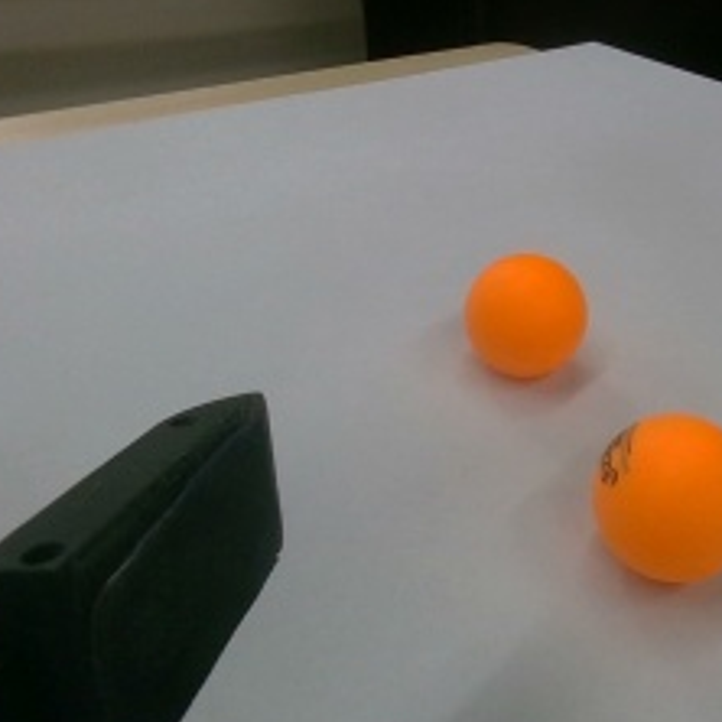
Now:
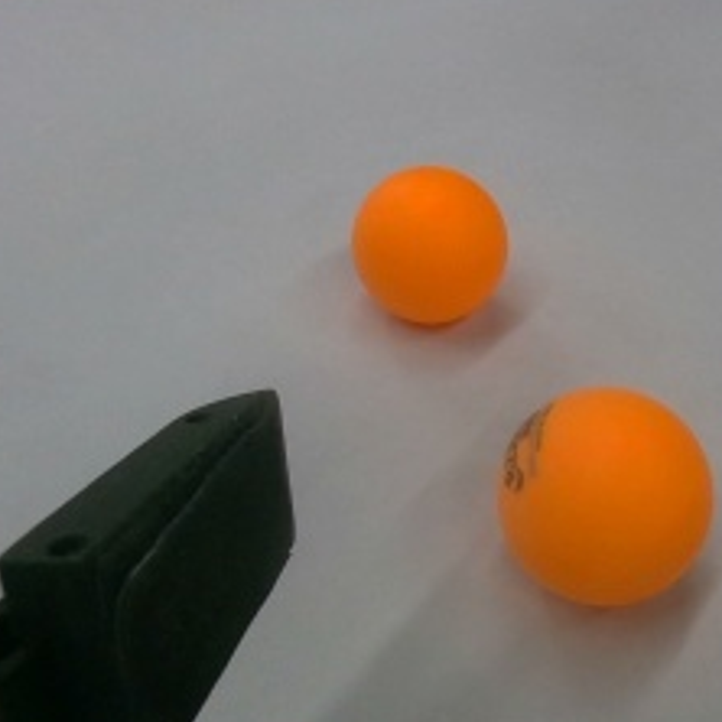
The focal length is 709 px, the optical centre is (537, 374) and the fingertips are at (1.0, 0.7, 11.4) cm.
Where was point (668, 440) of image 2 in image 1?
out of view
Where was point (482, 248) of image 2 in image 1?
[570, 317]
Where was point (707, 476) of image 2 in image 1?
out of view
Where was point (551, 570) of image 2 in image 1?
[636, 549]
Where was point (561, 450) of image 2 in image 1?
[646, 454]
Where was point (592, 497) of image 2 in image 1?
[671, 487]
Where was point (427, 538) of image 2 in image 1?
[529, 535]
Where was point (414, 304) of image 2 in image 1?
[513, 359]
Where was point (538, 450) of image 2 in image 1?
[629, 453]
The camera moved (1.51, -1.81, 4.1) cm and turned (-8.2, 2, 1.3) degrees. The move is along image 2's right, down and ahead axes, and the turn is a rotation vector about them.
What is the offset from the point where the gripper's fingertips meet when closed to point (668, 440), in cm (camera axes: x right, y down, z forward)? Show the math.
Same point in image 1: out of view, so can't triangulate
Depth ≈ 12.2 cm
Right of the camera = (x - centre x) × depth / focal length = (668 - 537) × 12.2 / 709 = 2.3 cm
Down from the camera = (y - centre y) × depth / focal length = (440 - 374) × 12.2 / 709 = 1.1 cm
Offset = (right, down, depth) - fingertips = (2.3, 1.1, 12.2) - (1.0, 0.7, 11.4) = (1.3, 0.4, 0.8) cm
Between the fingers? maybe
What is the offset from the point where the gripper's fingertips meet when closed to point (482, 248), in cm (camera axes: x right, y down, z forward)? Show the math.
Same point in image 1: (570, 317)
Lens distortion: small
Corrected for the turn = (570, 317) rotated by (8.2, -2, -1.3) degrees = (543, 213)
Shift in x = 543 - 482 = 61 px
Pixels from centre = 543 - 537 = 6 px
Depth = (focal length × move right - pixels from centre × move ahead) / shift = (709 × 1.51 - 6 × 4.1) / 61 = (1070.59 - 24.6) / 61 = 1045.99 / 61 = 17.1 cm
Right of the camera = (x - centre x) × depth / focal length = (482 - 537) × 17.1 / 709 = -1.3 cm
Down from the camera = (y - centre y) × depth / focal length = (248 - 374) × 17.1 / 709 = -3.0 cm
Offset = (right, down, depth) - fingertips = (-1.3, -3.0, 17.1) - (1.0, 0.7, 11.4) = (-2.3, -3.7, 5.7) cm
Between the fingers? no
